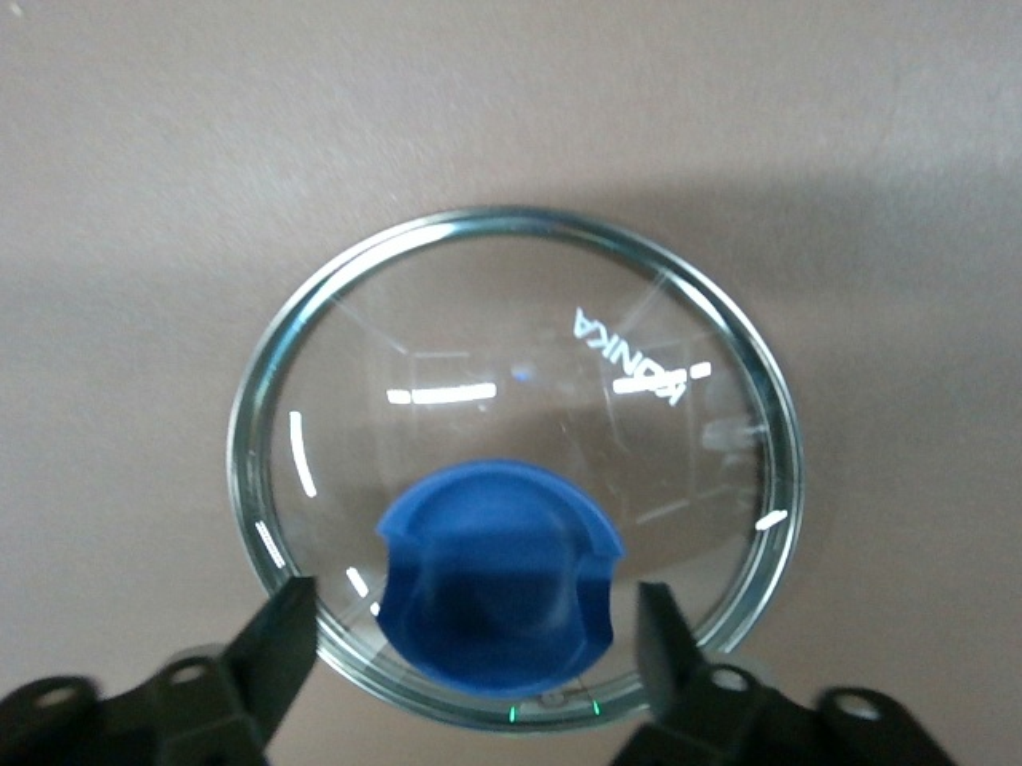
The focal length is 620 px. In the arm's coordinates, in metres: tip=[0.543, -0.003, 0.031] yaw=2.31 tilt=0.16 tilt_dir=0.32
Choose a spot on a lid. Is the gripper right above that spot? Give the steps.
Lid: at (508, 415)
Where the gripper would land: (477, 623)
Offset right in the picture ~ 0.007 m
Offset up in the picture ~ 0.048 m
Picture right, in the arm's axes = (cos(yaw), sin(yaw)) = (cos(2.31), sin(2.31)) = (-0.674, 0.739)
Picture up, in the arm's axes = (-sin(yaw), cos(yaw)) = (-0.739, -0.674)
Move = offset right * picture right + offset up * picture up = 0.007 * (-0.674, 0.739) + 0.048 * (-0.739, -0.674) = (-0.040, -0.027) m
Goal = tip + move = (0.543, -0.003) + (-0.040, -0.027) = (0.503, -0.030) m
Distance to move = sqrt((-0.040)**2 + (-0.027)**2) = 0.048 m
Lined up (within 0.02 m)? 0.048 >= 0.02, so no
